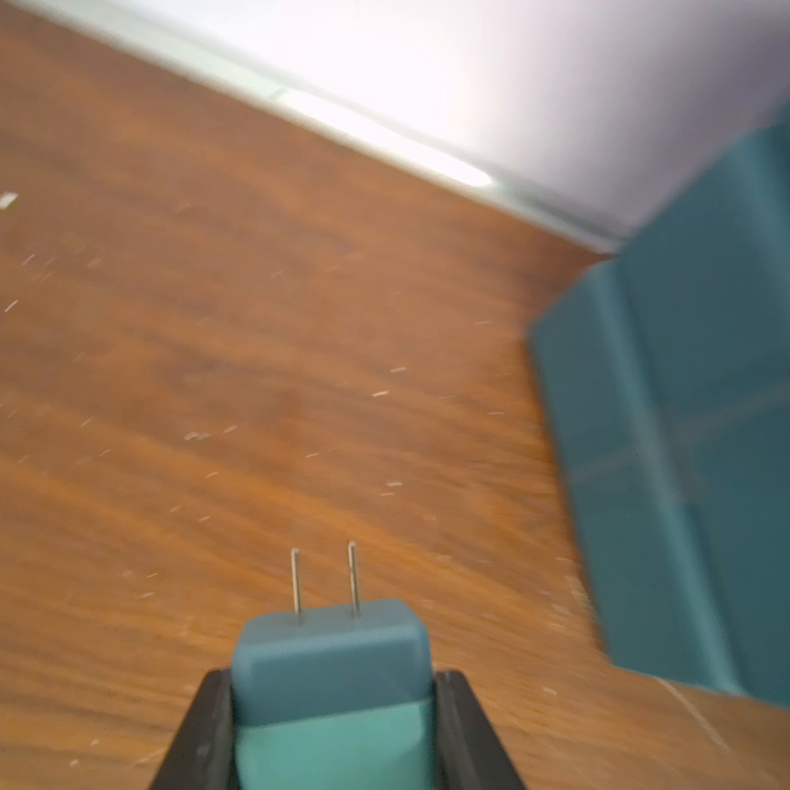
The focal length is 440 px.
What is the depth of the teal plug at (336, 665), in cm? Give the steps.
True span ≈ 3.6 cm
Endpoints: (232, 667), (431, 665)
Span in pixels = √((431 − 232)² + (667 − 665)²) = 199 px
Depth = focal length × true span ÷ span in pixels = 440 × 3.6 ÷ 199 = 8.0 cm
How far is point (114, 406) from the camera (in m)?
0.23
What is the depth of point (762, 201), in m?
0.17
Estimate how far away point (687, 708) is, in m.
0.26
